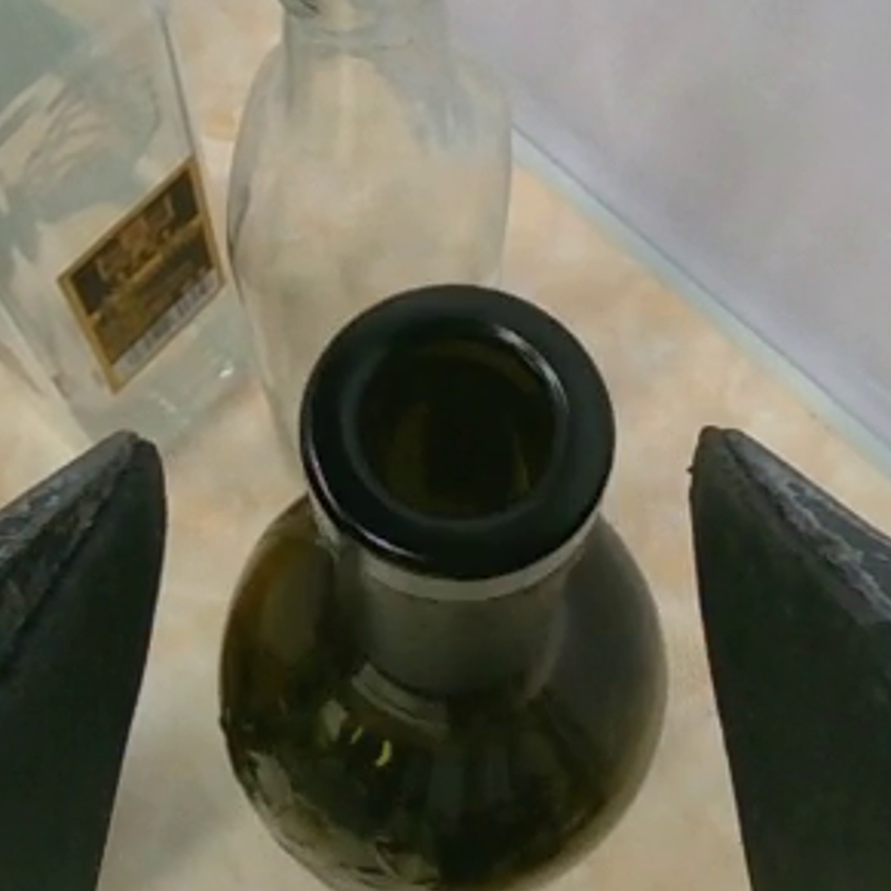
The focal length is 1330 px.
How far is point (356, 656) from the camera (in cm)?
17.7
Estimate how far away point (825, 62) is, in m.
0.363
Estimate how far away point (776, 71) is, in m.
0.381
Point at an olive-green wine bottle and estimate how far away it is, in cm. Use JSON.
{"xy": [439, 656], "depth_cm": 14.6}
